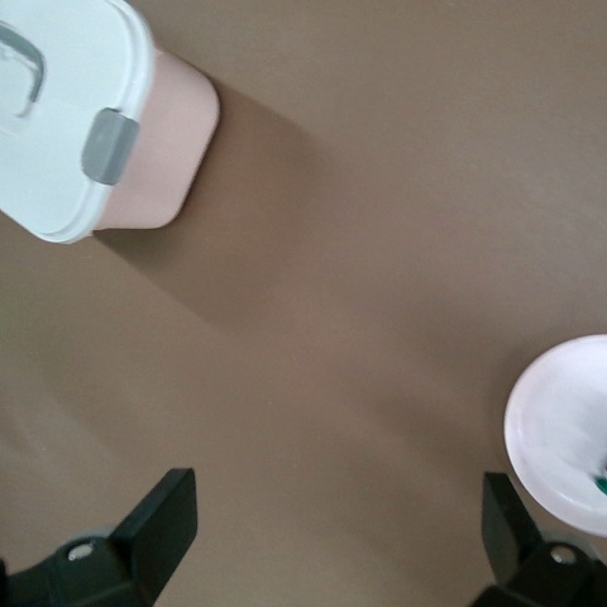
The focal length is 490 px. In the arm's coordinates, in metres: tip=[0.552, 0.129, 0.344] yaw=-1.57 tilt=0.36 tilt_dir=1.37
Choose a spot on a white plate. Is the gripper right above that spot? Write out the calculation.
White plate: at (570, 401)
Going straight down, the gripper lands at: (481, 348)
Error right in the picture ~ 0.084 m
Error up in the picture ~ -0.047 m
Picture right, in the arm's axes = (cos(yaw), sin(yaw)) = (cos(-1.57), sin(-1.57)) = (0.001, -1.000)
Picture up, in the arm's axes = (-sin(yaw), cos(yaw)) = (1.000, 0.001)
Move = error right * picture right + error up * picture up = 0.084 * (0.001, -1.000) + (-0.047) * (1.000, 0.001) = (-0.047, -0.084) m
Target = tip + move = (0.552, 0.129) + (-0.047, -0.084) = (0.505, 0.045) m
Distance to move = sqrt((-0.047)**2 + (-0.084)**2) = 0.096 m
Lined up (within 0.02 m)? 0.096 >= 0.02, so no
